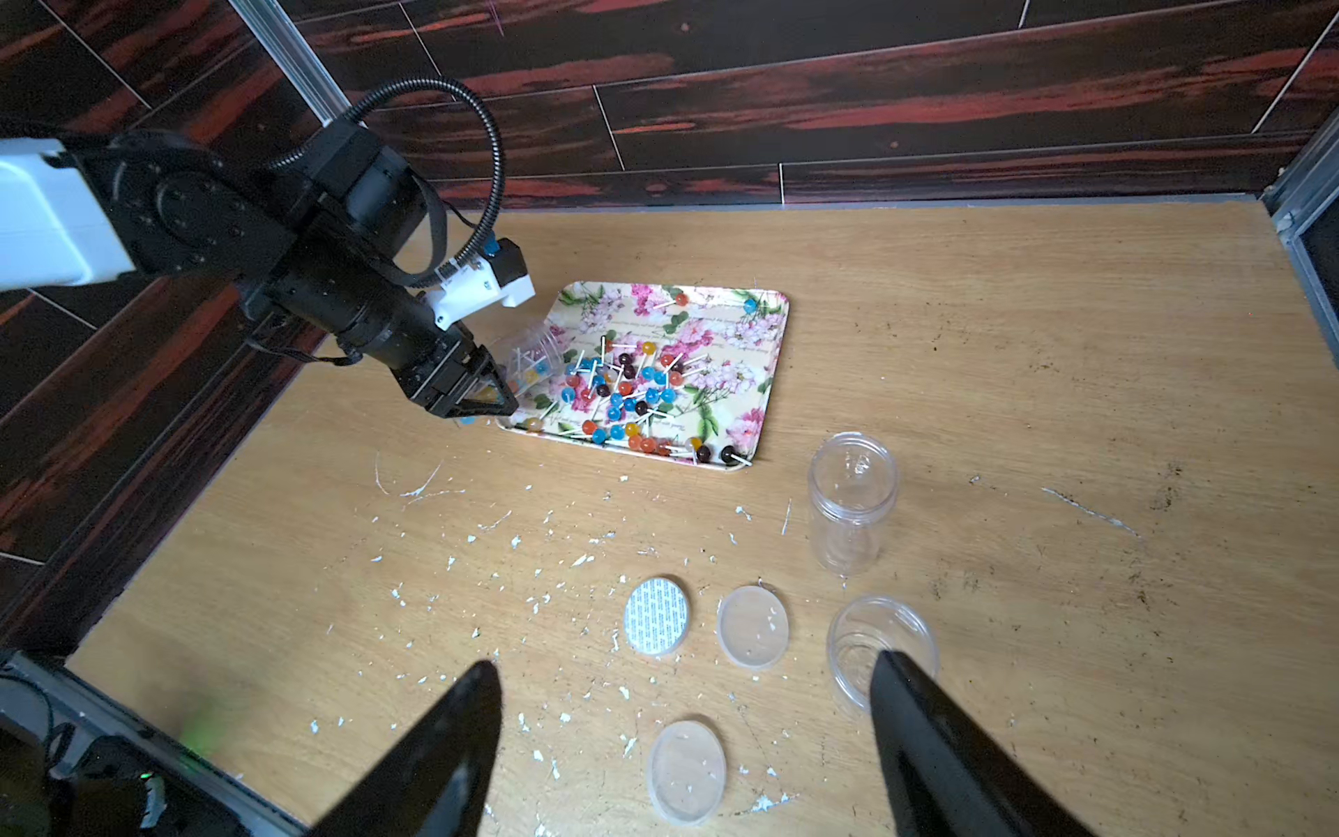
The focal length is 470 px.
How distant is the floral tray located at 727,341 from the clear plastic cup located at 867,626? 28.8 cm
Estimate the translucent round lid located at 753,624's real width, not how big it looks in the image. 5.4 cm
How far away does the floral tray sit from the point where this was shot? 51.0 cm
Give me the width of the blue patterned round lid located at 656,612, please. 5.1 cm
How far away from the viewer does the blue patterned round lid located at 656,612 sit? 37.6 cm
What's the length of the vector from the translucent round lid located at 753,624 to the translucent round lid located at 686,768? 10.1 cm
